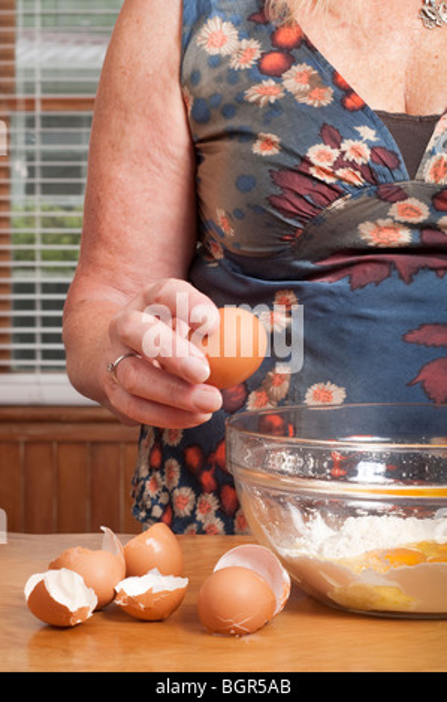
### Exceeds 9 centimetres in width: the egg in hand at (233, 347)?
nope

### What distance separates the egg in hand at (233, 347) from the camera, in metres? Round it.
0.78 metres

